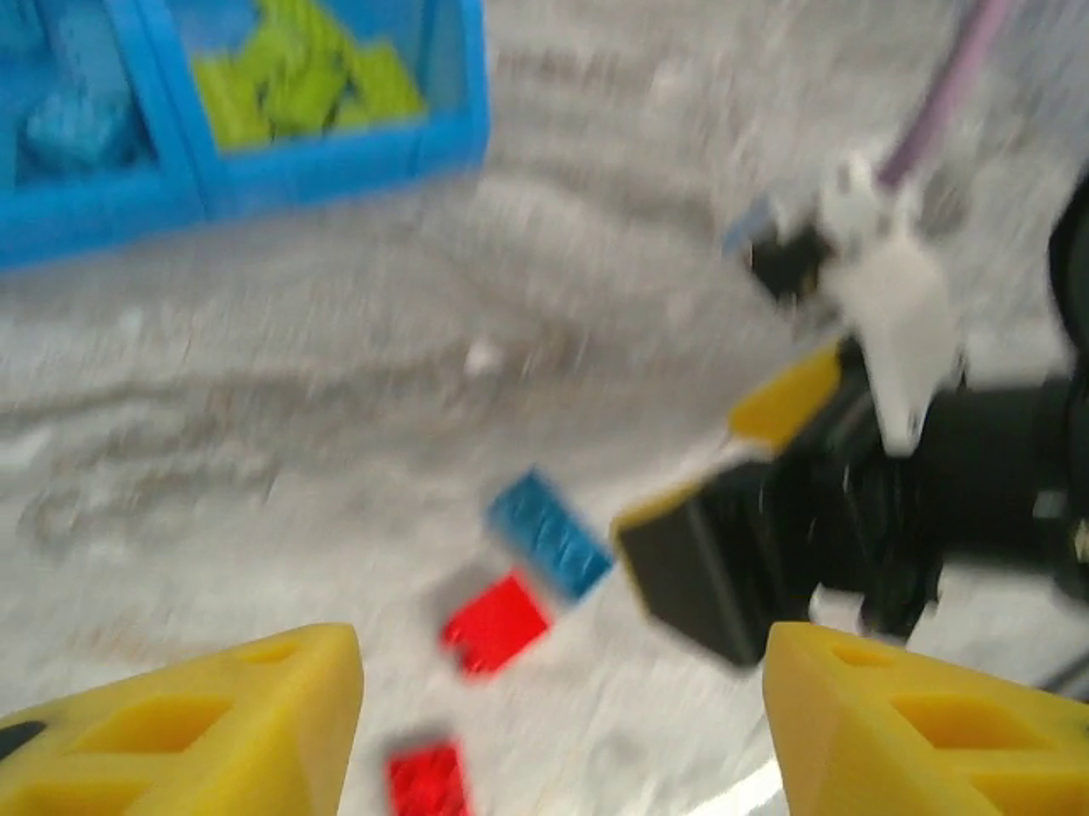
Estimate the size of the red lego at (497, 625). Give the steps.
True span: about 4.1 cm
Opposite edges: (458, 655), (533, 599)
Span in the image = sqrt((533 - 458)^2 + (655 - 599)^2) = 94 px
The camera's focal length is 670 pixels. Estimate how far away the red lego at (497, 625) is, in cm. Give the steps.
Depth = focal length * true span / span in the image = 670 * 4.1 / 94 = 29.2 cm
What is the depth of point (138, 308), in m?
0.338
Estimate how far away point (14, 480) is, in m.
0.294
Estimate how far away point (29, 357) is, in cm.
31.6
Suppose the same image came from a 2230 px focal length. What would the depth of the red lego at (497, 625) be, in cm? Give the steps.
Depth = focal length * true span / span in the image = 2230 * 4.1 / 94 = 97.3 cm
